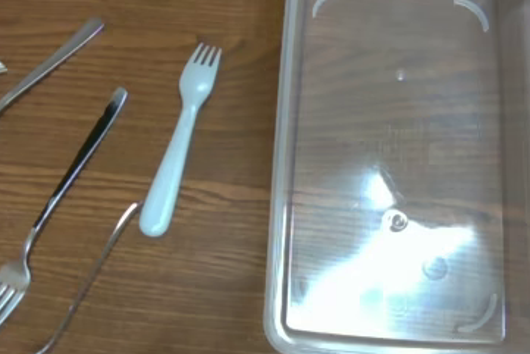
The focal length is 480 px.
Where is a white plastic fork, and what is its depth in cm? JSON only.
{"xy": [171, 177], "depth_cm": 35.2}
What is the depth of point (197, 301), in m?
0.336
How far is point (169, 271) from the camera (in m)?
0.341
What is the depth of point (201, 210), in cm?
35.2
